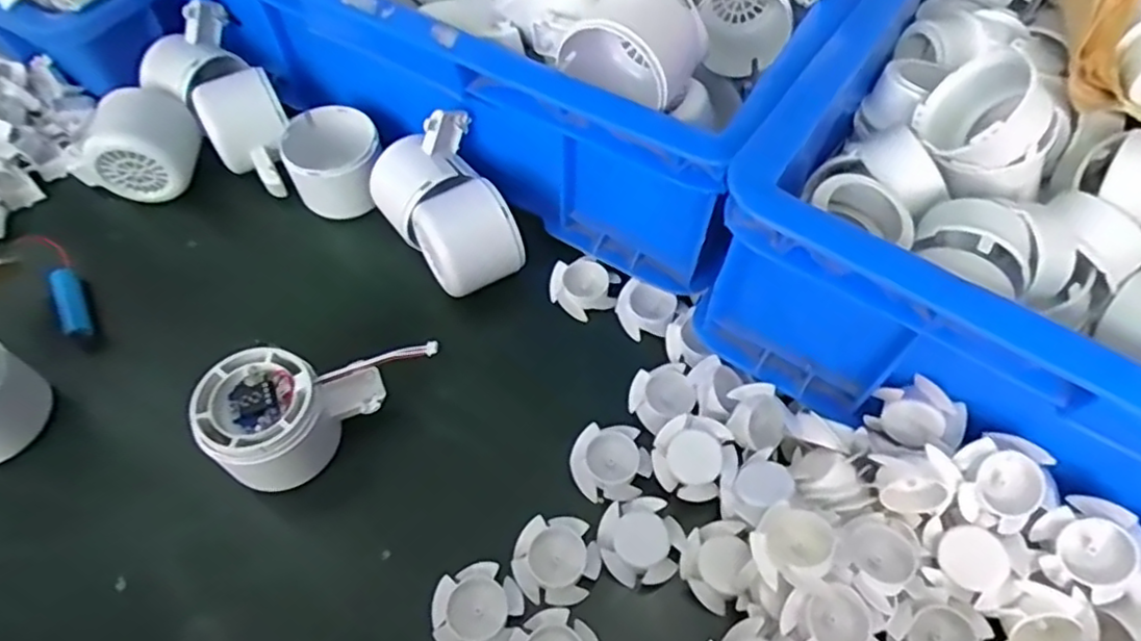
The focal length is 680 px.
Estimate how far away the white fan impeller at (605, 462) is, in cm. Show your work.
Edges: (568, 462), (651, 463)
Real size: about 4.2 cm
Apparent size = sqrt((651 - 568)^2 + (463 - 462)^2) = 83 px
Distance from the camera = focal length * real size / apparent size = 680 * 4.2 / 83 = 34.4 cm
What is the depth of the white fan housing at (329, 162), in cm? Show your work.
Edges: (331, 105), (331, 219)
Real size: about 7.4 cm
Apparent size = 219 - 105 = 114 px
Distance from the camera = focal length * real size / apparent size = 680 * 7.4 / 114 = 44.1 cm
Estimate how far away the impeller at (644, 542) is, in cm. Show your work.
Edges: (643, 496), (643, 585)
Real size: about 4.3 cm
Apparent size = 585 - 496 = 89 px
Distance from the camera = focal length * real size / apparent size = 680 * 4.3 / 89 = 32.9 cm
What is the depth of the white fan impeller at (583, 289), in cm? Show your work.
Edges: (549, 281), (619, 281)
Real size: about 4.2 cm
Apparent size = 619 - 549 = 70 px
Distance from the camera = focal length * real size / apparent size = 680 * 4.2 / 70 = 40.8 cm
